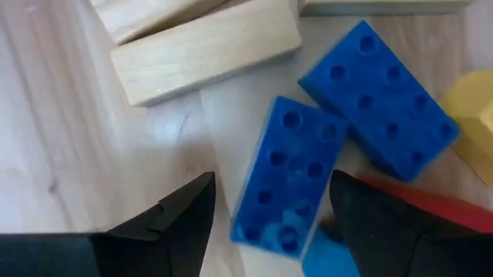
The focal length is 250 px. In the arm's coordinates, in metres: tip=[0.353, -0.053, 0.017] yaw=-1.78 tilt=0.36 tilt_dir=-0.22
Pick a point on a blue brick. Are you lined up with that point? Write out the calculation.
Blue brick: at (289, 173)
Where the gripper would land: (271, 184)
Offset right in the picture ~ 0.006 m
Offset up in the picture ~ 0.006 m
Picture right, in the arm's axes = (cos(yaw), sin(yaw)) = (cos(-1.78), sin(-1.78)) = (-0.208, -0.978)
Picture up, in the arm's axes = (-sin(yaw), cos(yaw)) = (0.978, -0.208)
Move = offset right * picture right + offset up * picture up = 0.006 * (-0.208, -0.978) + 0.006 * (0.978, -0.208) = (0.005, -0.007) m
Goal = tip + move = (0.353, -0.053) + (0.005, -0.007) = (0.358, -0.060) m
Length of the move = sqrt(0.005**2 + (-0.007)**2) = 0.009 m
Lined up (within 0.02 m)? 0.009 < 0.02, so yes
